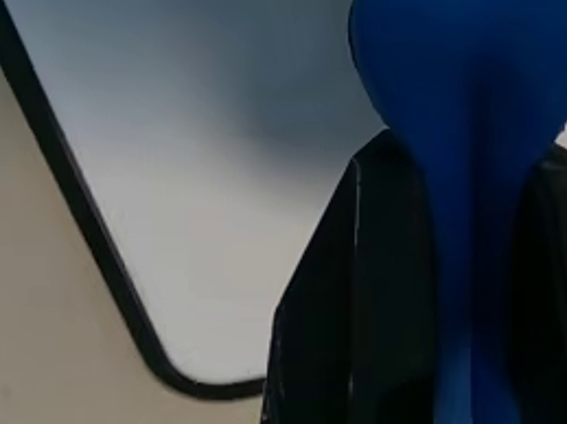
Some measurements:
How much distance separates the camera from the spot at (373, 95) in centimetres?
10.3cm
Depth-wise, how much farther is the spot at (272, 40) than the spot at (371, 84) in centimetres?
2.9cm
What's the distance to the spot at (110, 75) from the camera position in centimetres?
13.4cm
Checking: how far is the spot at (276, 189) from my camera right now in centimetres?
14.6cm
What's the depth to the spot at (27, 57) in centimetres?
13.1cm
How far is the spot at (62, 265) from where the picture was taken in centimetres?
14.5cm
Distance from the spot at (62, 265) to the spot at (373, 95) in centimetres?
6.6cm
